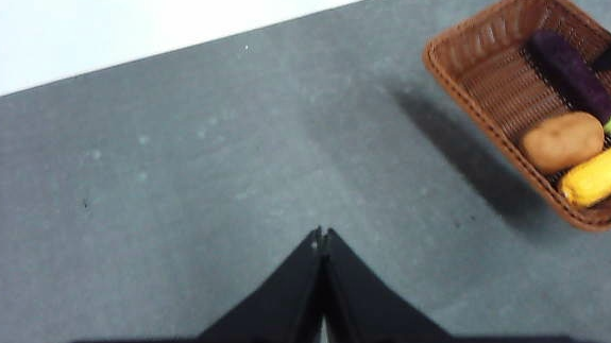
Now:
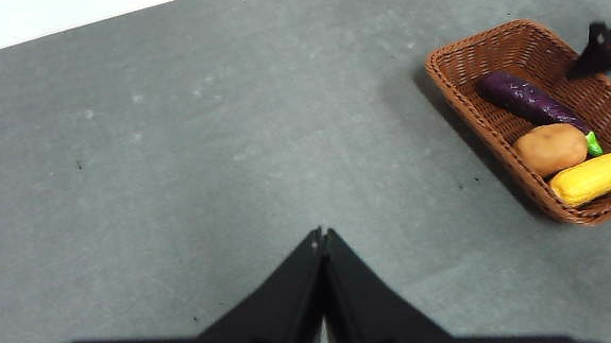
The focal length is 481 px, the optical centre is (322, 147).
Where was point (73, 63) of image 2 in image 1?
[83, 106]
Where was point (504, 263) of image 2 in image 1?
[502, 301]
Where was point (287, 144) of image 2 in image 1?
[288, 184]
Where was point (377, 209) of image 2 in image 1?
[376, 247]
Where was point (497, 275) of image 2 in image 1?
[496, 312]
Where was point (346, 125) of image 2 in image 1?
[346, 165]
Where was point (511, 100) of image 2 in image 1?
hidden
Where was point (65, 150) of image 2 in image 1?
[72, 189]
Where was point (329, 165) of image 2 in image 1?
[329, 203]
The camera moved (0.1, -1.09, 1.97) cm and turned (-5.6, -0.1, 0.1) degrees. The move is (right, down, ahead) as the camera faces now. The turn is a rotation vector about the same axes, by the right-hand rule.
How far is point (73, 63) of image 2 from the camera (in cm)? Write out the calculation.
Same point in image 1: (83, 106)
Lens distortion: small
Without the rotation = (83, 106) rotated by (5.6, 0.1, -0.1) degrees = (81, 59)
Parallax in x = 81 - 73 = 8 px, too small to triangulate
Estimated depth ≈ 72.0 cm
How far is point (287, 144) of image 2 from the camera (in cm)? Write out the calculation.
Same point in image 1: (288, 184)
Lens distortion: small
Without the rotation = (288, 184) rotated by (5.6, 0.1, -0.1) degrees = (289, 137)
Parallax in y = 137 - 144 = -7 px, too small to triangulate
Estimated depth ≈ 62.8 cm
